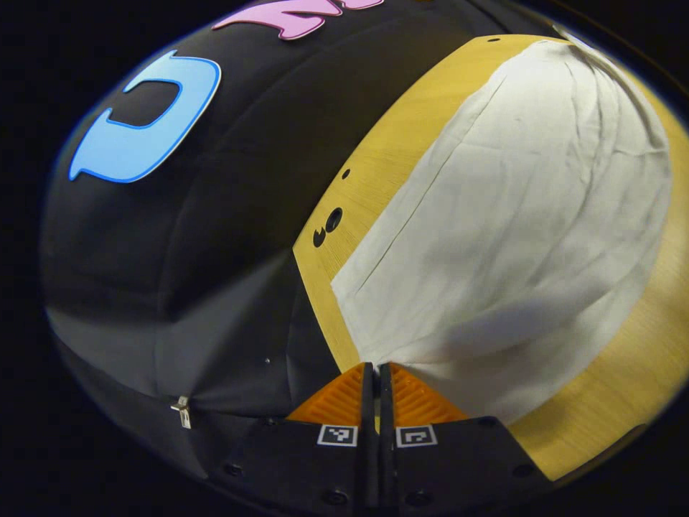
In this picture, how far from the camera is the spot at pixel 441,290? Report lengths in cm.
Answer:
18.5 centimetres.
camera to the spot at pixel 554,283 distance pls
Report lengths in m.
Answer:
0.102 metres.
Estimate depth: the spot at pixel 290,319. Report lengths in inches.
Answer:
22.7 inches.
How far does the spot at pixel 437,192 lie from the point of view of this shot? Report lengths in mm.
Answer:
231 millimetres.
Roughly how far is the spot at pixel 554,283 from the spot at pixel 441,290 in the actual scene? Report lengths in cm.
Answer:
9.9 centimetres.
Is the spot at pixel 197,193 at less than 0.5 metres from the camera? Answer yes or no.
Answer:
Yes.
